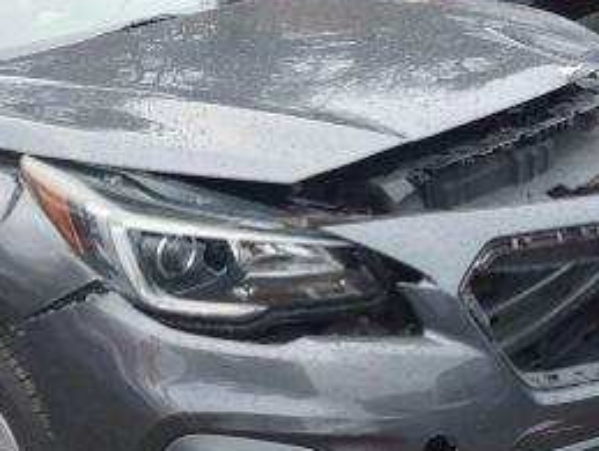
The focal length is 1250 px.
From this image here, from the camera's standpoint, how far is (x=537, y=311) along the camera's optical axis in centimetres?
259

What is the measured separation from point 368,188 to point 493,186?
352 mm

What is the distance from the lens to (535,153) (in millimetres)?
2906

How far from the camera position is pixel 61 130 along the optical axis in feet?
8.45

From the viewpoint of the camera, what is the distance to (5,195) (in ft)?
8.39

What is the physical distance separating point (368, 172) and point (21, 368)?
32.1 inches

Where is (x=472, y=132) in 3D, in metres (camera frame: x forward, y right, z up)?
(2.80, 0.37, 0.20)

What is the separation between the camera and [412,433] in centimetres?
229

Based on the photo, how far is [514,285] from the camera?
2.59 metres

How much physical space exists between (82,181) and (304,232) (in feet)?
1.54

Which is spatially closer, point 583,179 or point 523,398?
point 523,398

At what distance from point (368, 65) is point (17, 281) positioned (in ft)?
3.23

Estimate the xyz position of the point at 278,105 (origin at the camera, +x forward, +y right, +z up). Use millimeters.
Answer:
(2680, -46, 256)

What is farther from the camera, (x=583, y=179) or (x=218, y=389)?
(x=583, y=179)

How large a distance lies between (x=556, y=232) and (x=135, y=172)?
830 mm

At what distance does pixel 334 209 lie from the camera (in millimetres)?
2523

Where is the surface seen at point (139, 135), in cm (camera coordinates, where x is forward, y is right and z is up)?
(255, -33, 19)

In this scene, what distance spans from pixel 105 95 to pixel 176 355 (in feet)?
2.47

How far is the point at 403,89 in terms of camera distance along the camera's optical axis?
109 inches

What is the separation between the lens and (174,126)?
260cm
